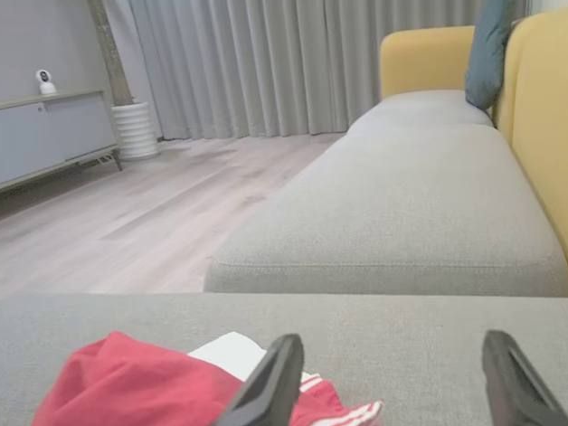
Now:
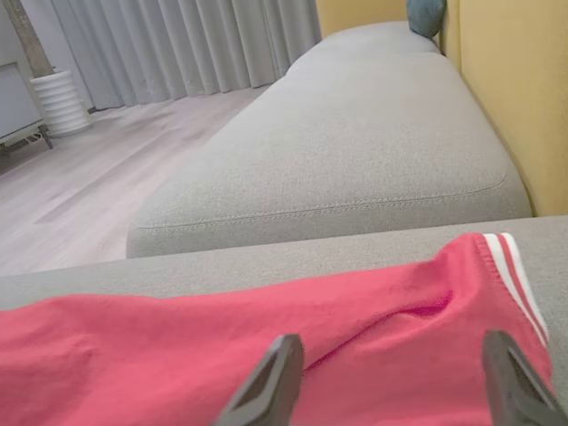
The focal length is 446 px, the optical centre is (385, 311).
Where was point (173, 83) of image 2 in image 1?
[238, 123]
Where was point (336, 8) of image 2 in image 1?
[397, 72]
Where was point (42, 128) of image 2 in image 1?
[114, 151]
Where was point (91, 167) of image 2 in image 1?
[156, 193]
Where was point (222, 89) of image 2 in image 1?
[282, 133]
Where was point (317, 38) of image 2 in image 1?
[376, 96]
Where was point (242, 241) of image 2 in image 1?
[310, 286]
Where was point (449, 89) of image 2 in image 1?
[502, 164]
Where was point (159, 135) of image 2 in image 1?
[221, 169]
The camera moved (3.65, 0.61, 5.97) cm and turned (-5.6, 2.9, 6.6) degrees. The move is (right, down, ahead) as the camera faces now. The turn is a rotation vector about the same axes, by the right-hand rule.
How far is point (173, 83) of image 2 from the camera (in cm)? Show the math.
Match in image 1: (238, 123)
Lens distortion: small
With the camera's turn undone = (238, 123) rotated by (5.6, -2.9, -6.6) degrees = (180, 86)
Parallax in x = 180 - 173 = 7 px, too small to triangulate
Depth by eye ≈ 346.0 cm
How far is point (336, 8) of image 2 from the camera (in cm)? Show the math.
Match in image 1: (397, 72)
Lens distortion: small
With the camera's turn undone = (397, 72) rotated by (5.6, -2.9, -6.6) degrees = (343, 14)
Parallax in x = 343 - 336 = 7 px, too small to triangulate
Depth by eye ≈ 242.1 cm
